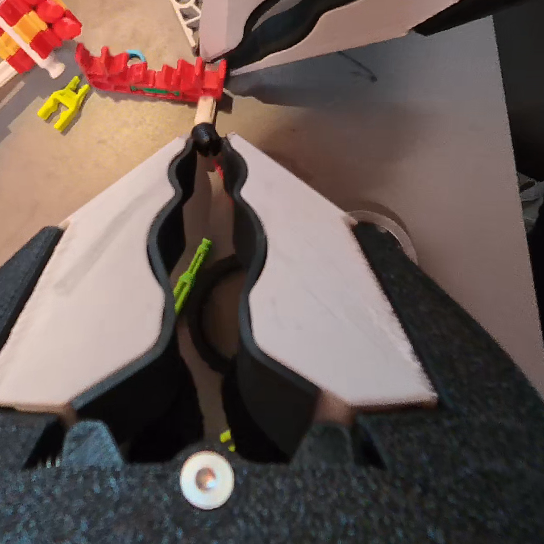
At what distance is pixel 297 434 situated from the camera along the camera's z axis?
0.255 ft

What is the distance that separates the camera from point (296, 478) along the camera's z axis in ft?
0.188

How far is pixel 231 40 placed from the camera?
125mm

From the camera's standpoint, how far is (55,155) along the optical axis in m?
0.151

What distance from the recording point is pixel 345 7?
113 millimetres

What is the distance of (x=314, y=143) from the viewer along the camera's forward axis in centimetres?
16.6

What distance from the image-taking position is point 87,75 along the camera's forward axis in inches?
5.46

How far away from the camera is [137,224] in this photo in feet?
0.304

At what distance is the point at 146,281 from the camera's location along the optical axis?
8.1 cm
